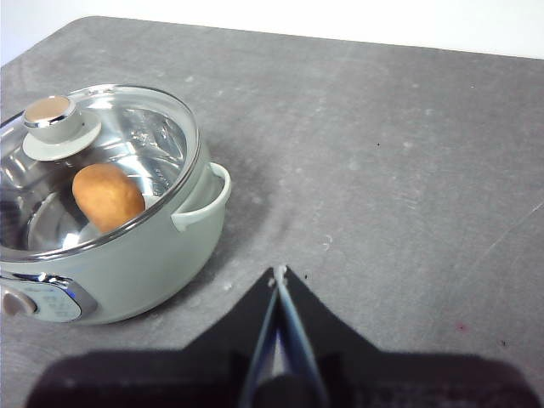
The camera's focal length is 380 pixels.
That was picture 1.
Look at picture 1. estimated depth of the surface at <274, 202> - 0.50 meters.
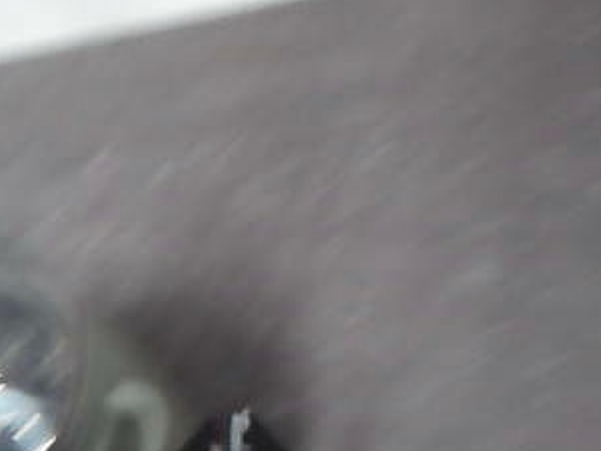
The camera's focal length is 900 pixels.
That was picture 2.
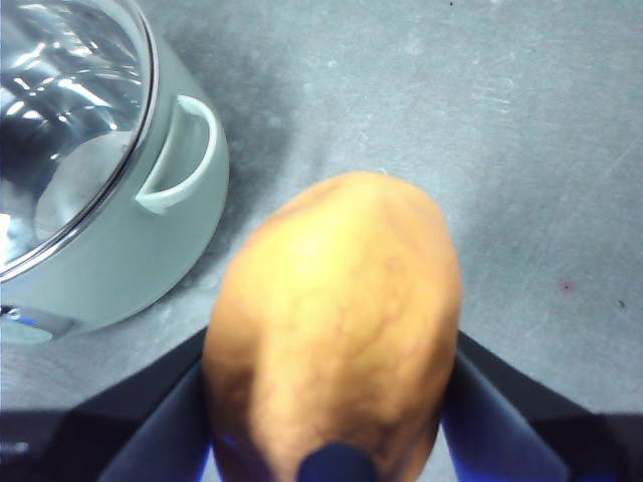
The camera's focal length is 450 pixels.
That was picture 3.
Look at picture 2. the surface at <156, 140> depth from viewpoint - 0.74 meters.
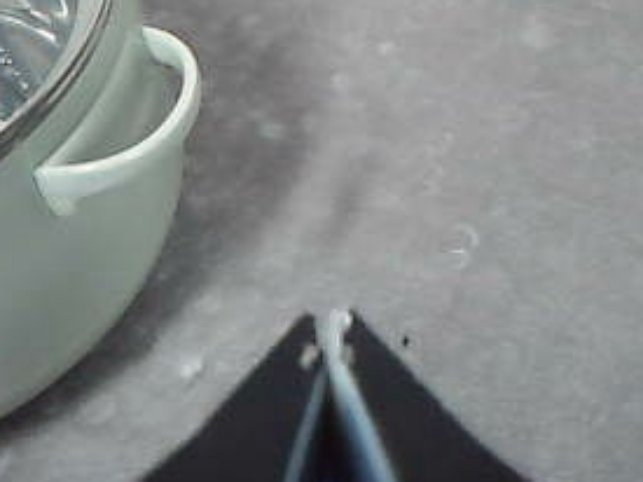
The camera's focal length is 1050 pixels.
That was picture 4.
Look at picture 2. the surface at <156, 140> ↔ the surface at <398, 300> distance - 0.30 meters.
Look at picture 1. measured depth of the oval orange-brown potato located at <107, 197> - 0.38 meters.
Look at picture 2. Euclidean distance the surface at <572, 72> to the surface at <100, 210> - 0.36 meters.
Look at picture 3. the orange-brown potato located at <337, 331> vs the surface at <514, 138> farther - The surface at <514, 138>.
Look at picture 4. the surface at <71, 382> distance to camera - 0.43 meters.
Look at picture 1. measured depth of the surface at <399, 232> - 0.45 meters.
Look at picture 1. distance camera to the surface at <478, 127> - 0.55 meters.
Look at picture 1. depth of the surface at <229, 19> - 0.83 meters.
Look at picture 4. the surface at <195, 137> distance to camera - 0.50 meters.
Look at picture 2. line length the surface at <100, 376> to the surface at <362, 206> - 0.25 meters.
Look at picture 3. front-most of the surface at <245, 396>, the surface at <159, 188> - The surface at <245, 396>.
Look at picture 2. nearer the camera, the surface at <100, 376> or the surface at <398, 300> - The surface at <100, 376>.
